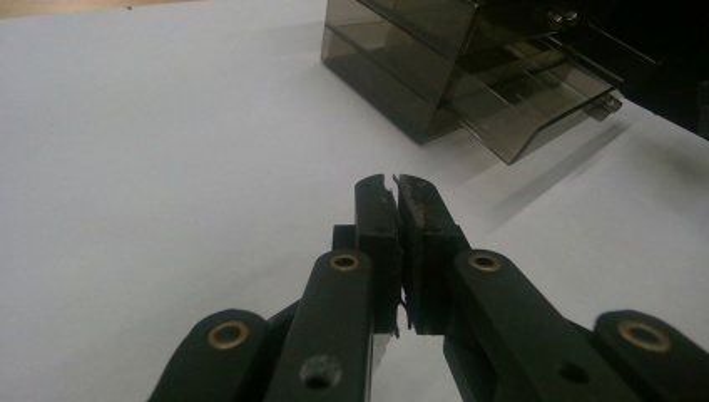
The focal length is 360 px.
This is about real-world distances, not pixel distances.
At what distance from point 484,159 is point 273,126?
0.536 feet

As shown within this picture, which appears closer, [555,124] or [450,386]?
[450,386]

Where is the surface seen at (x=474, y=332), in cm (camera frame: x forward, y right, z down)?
(6.3, 2.1, 2.3)

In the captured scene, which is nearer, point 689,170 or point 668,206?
point 668,206

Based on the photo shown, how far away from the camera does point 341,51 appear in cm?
30.5

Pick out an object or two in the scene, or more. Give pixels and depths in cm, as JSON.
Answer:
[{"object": "box", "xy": [418, 76], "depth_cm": 25.0}]

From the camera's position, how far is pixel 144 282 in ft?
0.556

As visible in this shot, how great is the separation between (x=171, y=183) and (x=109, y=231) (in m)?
0.042

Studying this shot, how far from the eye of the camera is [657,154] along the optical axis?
34.5 centimetres

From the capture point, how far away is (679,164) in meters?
0.340

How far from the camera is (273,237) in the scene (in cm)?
19.9

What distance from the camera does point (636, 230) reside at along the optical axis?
10.28 inches

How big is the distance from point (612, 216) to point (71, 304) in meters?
0.335

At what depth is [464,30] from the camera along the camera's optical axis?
0.212 m

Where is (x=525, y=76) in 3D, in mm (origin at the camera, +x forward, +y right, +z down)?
(318, 151, -110)

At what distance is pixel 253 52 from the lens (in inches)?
12.97

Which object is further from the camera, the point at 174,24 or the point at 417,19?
the point at 174,24

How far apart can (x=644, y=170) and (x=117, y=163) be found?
16.29 inches
